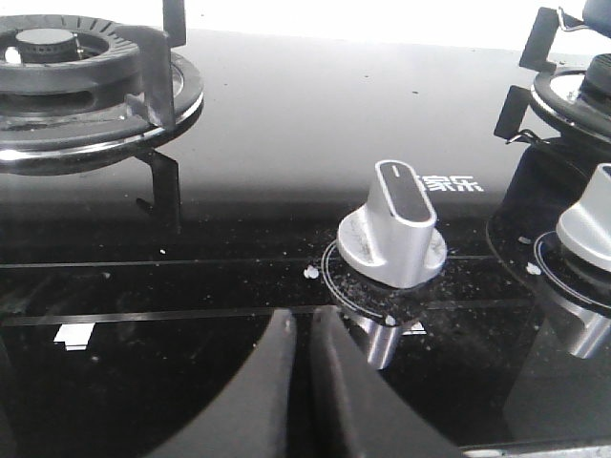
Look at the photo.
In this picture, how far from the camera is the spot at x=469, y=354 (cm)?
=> 16 cm.
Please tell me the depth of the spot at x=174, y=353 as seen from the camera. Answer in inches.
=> 6 in.
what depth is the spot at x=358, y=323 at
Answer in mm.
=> 167 mm.
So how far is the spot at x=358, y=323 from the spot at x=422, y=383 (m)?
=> 0.03 m.
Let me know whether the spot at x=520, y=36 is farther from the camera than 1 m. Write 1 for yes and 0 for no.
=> 0
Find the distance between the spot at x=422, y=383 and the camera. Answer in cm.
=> 15 cm.
